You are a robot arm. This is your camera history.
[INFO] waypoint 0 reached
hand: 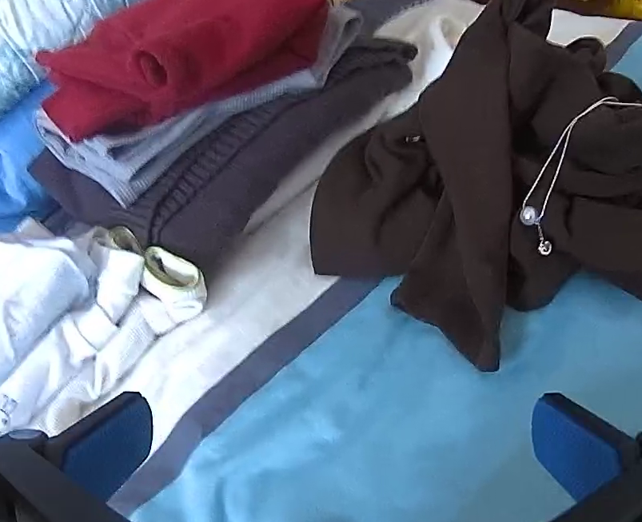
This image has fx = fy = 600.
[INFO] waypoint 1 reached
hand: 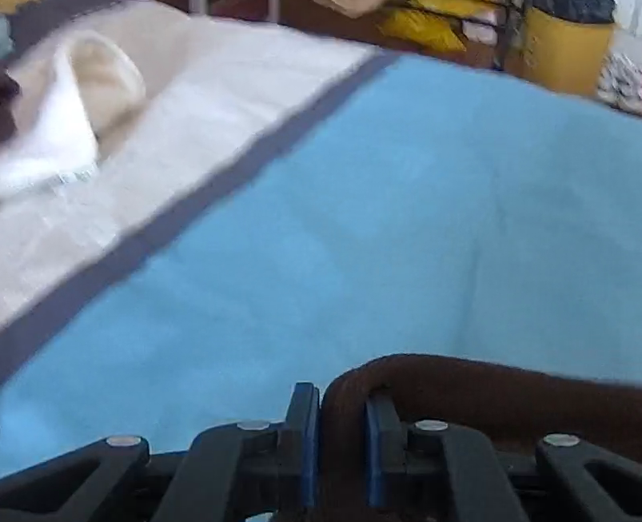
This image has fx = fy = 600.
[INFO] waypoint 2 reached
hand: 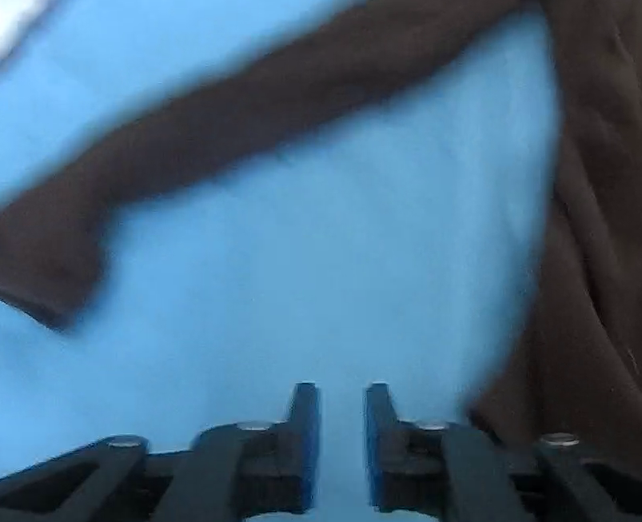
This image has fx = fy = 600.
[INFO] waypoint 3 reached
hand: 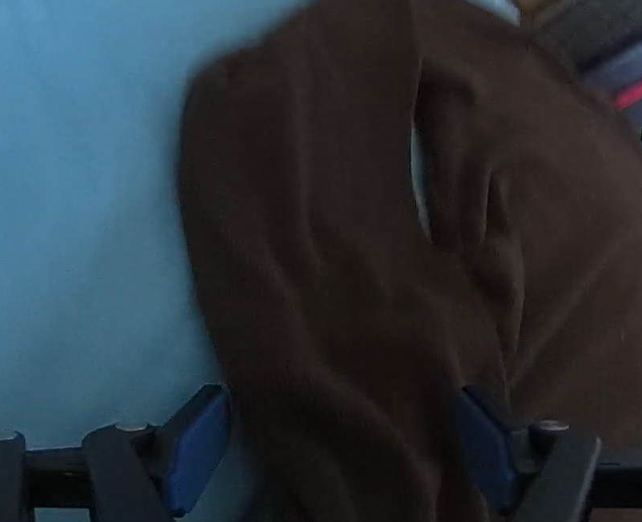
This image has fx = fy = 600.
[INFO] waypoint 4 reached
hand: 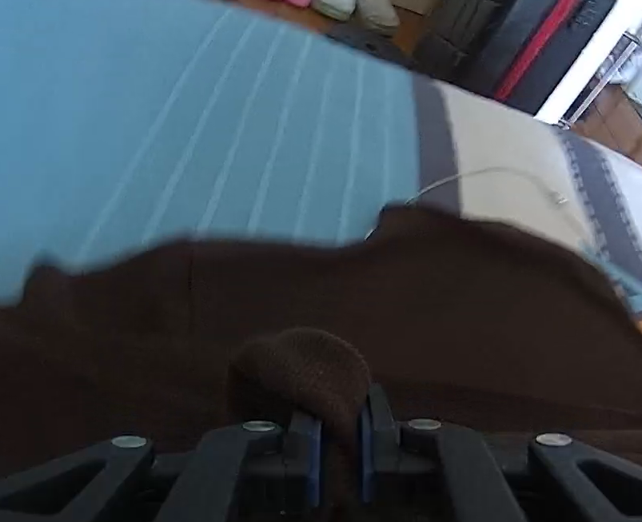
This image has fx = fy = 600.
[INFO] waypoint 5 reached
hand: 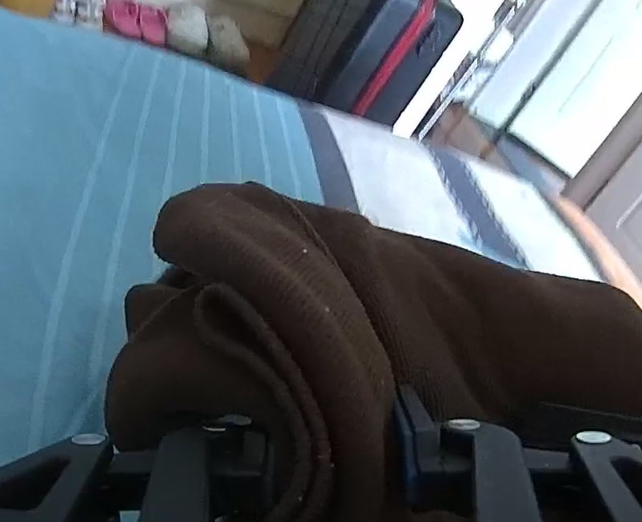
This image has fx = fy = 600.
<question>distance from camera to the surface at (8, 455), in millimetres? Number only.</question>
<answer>195</answer>
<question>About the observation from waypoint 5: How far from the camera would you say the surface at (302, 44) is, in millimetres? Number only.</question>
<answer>1395</answer>
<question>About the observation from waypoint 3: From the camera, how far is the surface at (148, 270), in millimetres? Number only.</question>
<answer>160</answer>
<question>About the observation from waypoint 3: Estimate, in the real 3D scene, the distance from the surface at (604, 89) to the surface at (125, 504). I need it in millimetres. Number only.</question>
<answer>1214</answer>
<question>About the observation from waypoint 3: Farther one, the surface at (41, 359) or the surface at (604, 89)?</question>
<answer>surface at (604, 89)</answer>
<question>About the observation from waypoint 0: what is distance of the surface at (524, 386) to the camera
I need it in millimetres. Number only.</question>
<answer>319</answer>
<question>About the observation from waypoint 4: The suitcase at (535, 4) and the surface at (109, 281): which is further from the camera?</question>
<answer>suitcase at (535, 4)</answer>
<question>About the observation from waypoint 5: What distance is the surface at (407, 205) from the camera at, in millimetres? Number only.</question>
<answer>502</answer>
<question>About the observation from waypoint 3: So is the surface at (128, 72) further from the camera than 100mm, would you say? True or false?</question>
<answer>true</answer>
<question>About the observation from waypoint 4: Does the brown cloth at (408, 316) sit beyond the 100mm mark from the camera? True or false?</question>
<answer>true</answer>
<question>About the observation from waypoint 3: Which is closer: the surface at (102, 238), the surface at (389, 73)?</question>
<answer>surface at (102, 238)</answer>
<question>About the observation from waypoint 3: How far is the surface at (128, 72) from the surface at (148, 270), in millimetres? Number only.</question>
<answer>69</answer>
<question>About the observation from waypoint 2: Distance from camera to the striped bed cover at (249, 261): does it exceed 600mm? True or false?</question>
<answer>false</answer>
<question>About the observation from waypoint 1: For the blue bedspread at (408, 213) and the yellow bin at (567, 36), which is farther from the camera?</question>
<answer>yellow bin</answer>
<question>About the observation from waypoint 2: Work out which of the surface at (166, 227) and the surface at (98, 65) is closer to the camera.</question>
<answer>surface at (166, 227)</answer>
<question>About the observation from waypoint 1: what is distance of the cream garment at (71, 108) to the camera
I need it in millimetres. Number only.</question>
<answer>367</answer>
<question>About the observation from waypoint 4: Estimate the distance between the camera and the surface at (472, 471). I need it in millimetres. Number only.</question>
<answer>85</answer>
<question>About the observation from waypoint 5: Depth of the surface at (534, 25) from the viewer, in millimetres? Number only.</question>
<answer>2598</answer>
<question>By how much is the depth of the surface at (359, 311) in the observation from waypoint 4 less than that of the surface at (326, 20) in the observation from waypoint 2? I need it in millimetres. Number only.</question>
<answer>71</answer>
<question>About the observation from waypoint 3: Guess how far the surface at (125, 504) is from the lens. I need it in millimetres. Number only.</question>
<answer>75</answer>
